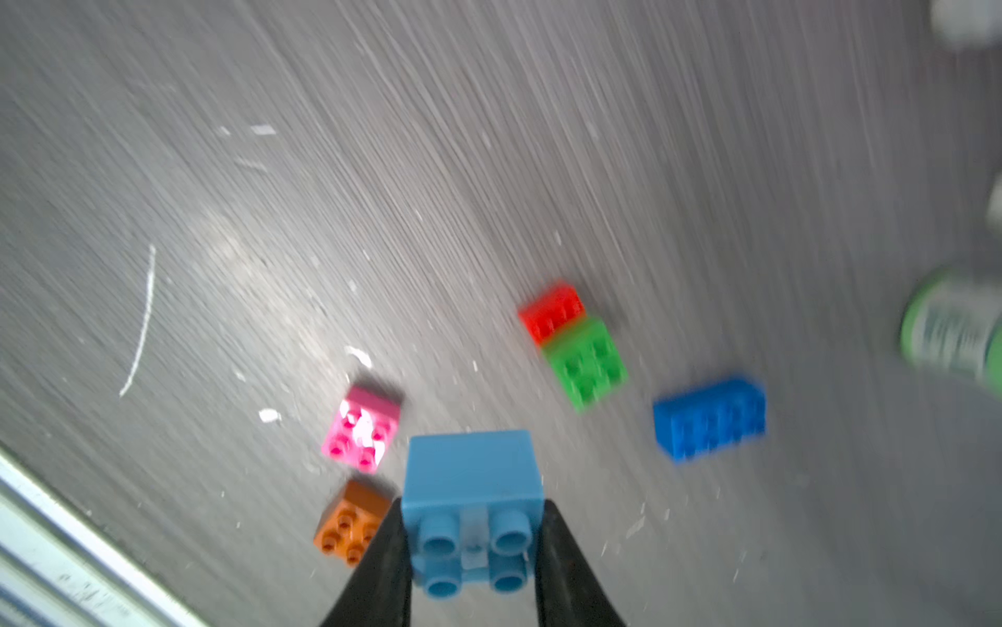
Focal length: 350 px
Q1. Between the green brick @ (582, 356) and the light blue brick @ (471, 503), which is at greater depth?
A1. green brick

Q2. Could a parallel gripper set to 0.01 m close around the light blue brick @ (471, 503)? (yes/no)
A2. no

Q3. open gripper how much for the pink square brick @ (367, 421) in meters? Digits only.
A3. 0.030

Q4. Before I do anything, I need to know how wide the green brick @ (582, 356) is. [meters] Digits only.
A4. 0.032

